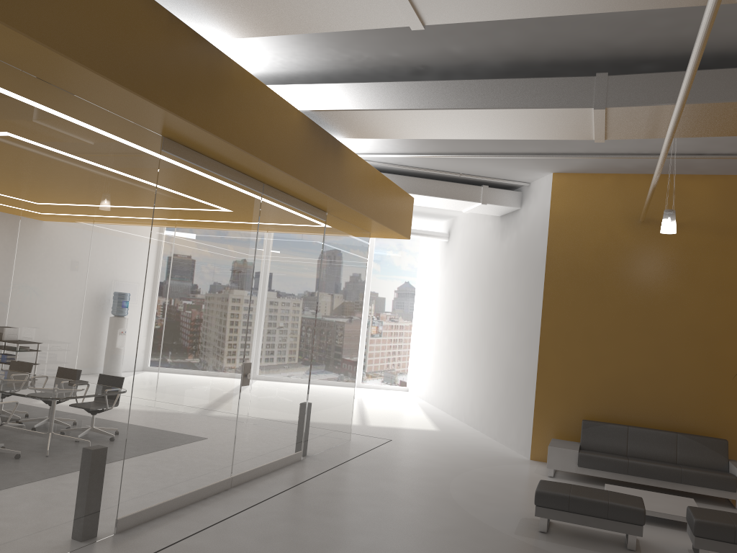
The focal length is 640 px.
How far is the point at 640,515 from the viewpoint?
5951 millimetres

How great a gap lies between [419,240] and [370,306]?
2.34 metres

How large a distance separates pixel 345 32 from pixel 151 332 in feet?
10.4

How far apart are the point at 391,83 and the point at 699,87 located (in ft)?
9.18

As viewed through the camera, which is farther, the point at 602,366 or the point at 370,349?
the point at 370,349

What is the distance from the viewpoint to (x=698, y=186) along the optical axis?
9.39m

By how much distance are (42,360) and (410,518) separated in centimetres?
376

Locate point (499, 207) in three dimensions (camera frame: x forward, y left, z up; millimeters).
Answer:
(11380, -2329, 1225)

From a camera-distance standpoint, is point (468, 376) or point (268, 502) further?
point (468, 376)

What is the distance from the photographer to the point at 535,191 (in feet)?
35.1

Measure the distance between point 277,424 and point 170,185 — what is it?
3411mm

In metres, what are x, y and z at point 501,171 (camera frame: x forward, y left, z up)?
(10.38, -2.16, 1.70)

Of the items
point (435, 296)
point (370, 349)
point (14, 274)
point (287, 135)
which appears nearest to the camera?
point (14, 274)

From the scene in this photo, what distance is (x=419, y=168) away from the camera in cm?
1064

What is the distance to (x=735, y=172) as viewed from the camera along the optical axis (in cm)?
911

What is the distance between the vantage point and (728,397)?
9.00m

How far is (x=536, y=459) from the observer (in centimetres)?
981

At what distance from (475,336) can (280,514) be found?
24.6 feet

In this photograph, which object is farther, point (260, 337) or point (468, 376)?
point (468, 376)

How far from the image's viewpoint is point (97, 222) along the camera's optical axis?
4742 millimetres

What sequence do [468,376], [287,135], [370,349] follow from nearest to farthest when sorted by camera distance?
[287,135] < [468,376] < [370,349]

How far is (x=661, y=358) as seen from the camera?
9342 mm

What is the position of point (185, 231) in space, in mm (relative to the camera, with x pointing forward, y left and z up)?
(5750, 1650, 405)
